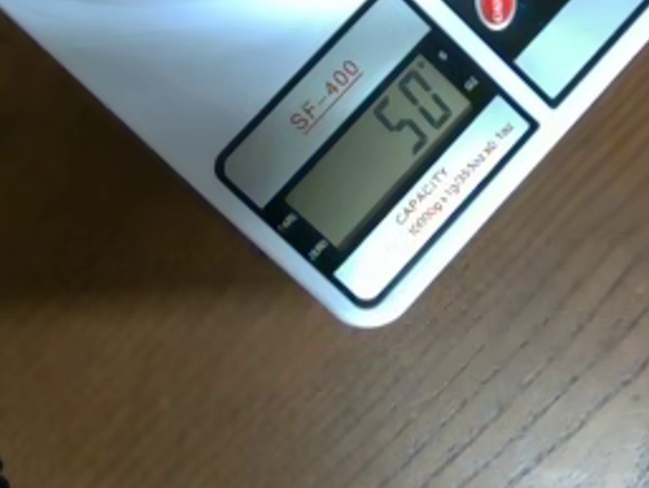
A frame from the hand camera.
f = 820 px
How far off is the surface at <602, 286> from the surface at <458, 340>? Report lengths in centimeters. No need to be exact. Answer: 4 cm.
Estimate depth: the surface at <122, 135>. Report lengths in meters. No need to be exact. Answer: 0.23 m.
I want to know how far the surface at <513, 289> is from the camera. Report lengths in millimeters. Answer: 227 mm.
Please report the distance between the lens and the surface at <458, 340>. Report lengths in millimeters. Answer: 227 mm.
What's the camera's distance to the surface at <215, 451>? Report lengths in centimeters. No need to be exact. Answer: 23 cm.
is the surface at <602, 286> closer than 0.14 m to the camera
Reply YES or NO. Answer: NO.
